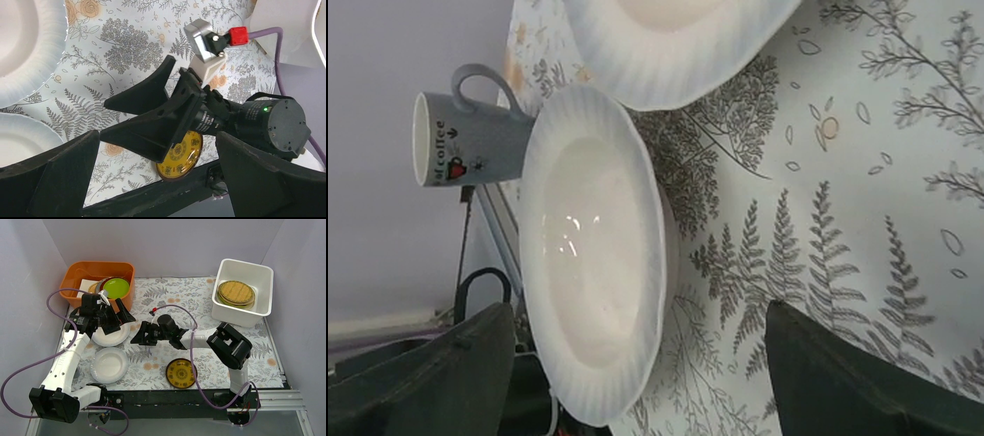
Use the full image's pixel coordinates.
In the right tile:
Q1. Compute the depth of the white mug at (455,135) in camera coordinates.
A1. 38 cm

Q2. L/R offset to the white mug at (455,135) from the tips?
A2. left: 13 cm

